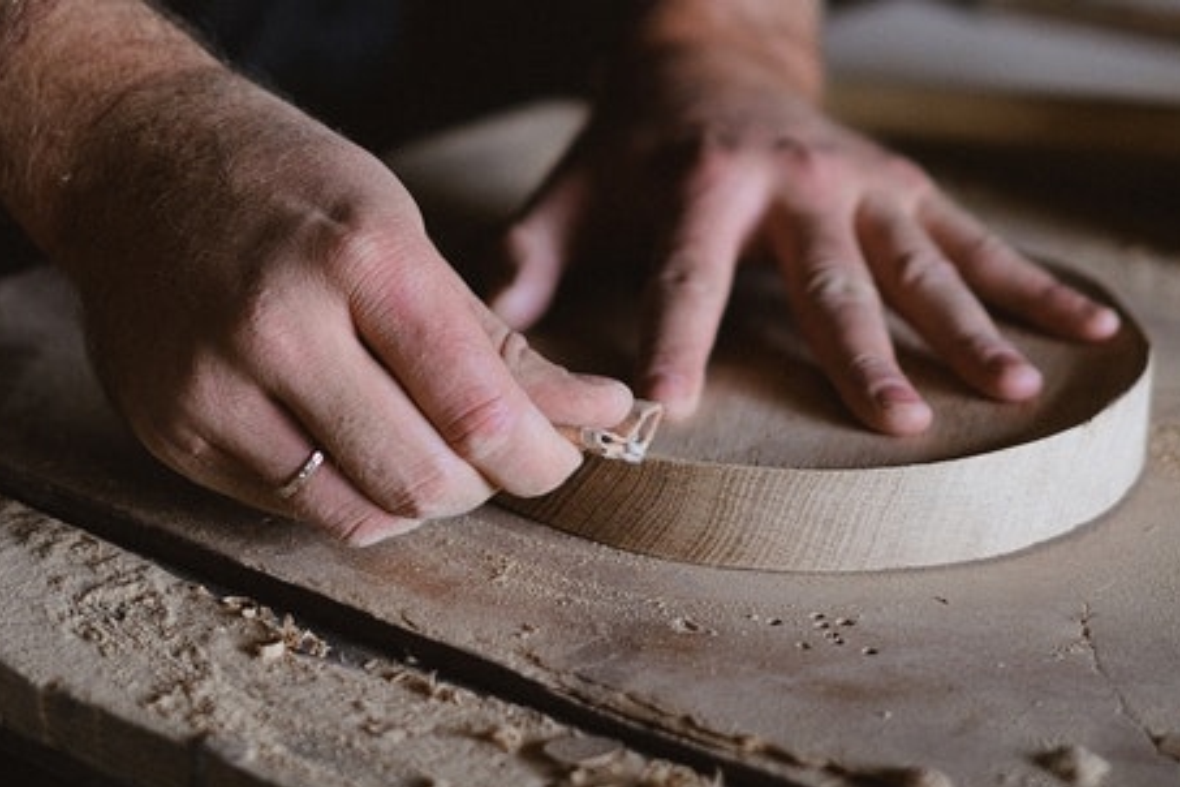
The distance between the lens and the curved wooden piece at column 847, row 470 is 78 centimeters.
